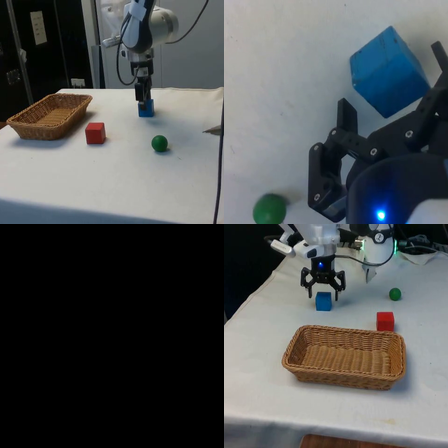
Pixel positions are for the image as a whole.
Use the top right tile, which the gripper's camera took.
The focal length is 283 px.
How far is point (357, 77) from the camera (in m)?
0.238
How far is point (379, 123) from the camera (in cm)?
33.2
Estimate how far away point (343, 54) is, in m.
0.269
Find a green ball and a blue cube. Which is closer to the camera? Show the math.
Green ball: at (270, 210), depth: about 37.7 cm
Blue cube: at (388, 70), depth: about 22.7 cm
Comparison: 22.7 < 37.7
Answer: blue cube
